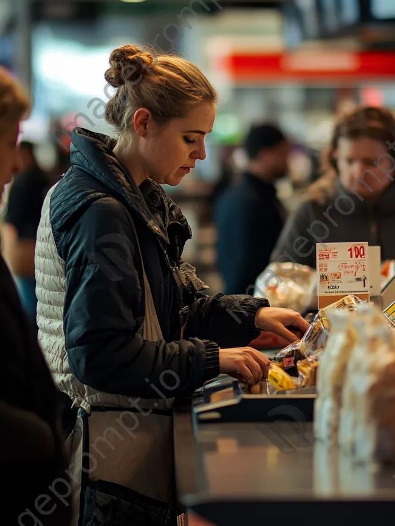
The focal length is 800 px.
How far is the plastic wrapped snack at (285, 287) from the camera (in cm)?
317.2
